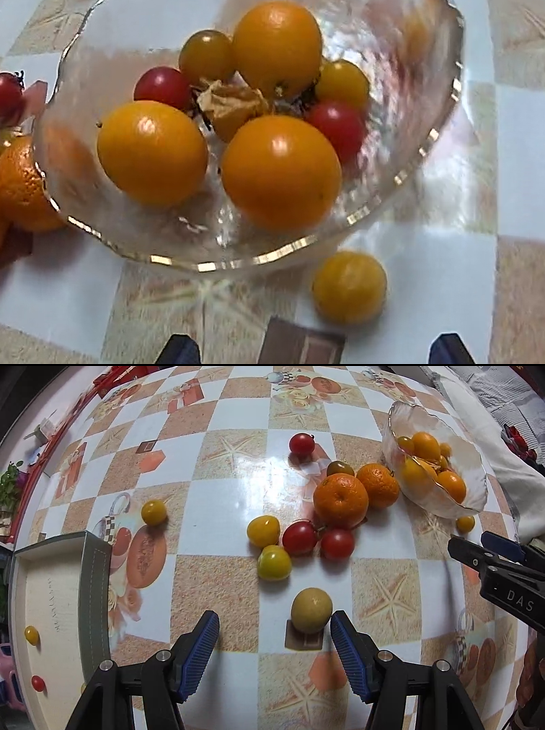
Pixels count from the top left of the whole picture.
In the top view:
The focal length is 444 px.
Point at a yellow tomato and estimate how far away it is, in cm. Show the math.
Pixel: (349, 286)
Edges: (311, 288), (387, 288)
Size in pixels = 387 − 311 = 76 px
True size ≈ 2.2 cm
Depth = focal length × true size / size in pixels = 444 × 2.2 / 76 = 12.9 cm
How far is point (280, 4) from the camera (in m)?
0.141
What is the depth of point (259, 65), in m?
0.140
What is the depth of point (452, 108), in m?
0.104
